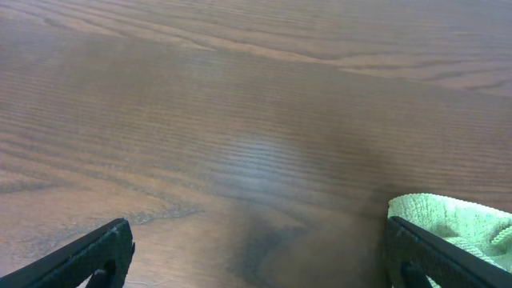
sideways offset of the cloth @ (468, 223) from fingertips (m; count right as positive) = 0.155
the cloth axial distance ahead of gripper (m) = 0.074
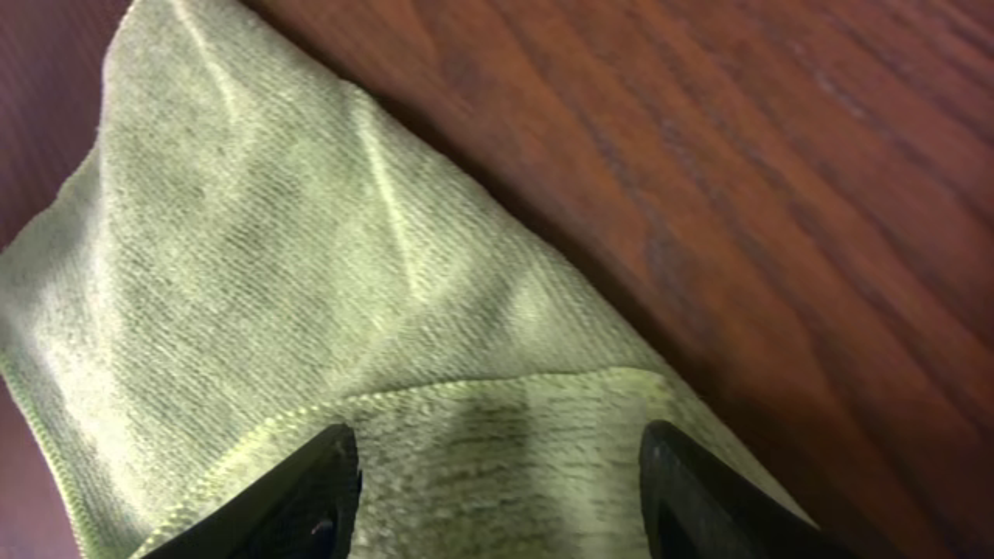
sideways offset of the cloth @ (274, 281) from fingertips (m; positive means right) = -0.062
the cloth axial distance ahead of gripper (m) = 0.057
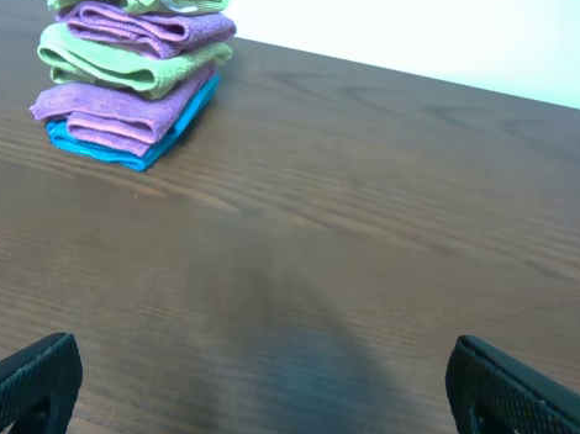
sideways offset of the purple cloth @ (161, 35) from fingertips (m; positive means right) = -0.079
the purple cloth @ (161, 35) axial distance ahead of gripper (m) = 0.273
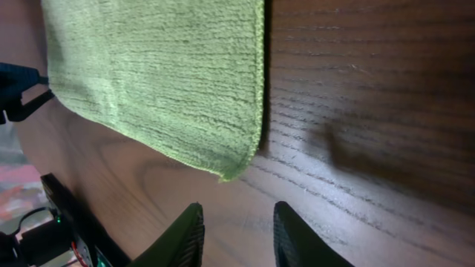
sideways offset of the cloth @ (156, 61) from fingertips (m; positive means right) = -0.054
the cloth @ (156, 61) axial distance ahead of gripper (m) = 0.097
